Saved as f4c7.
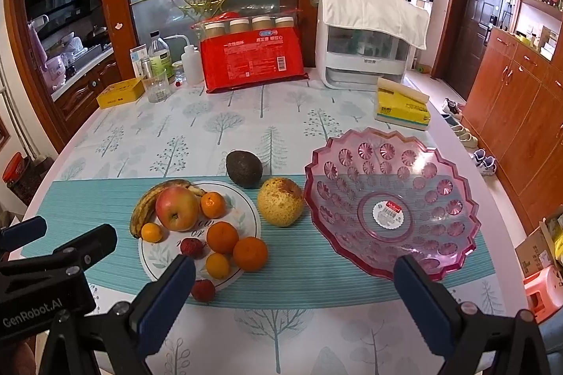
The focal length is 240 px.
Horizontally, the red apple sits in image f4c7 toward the left.
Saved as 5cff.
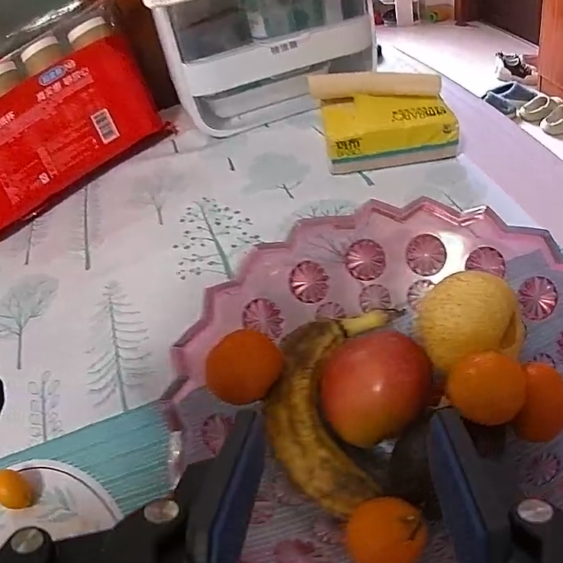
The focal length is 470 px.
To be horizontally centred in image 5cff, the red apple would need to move left.
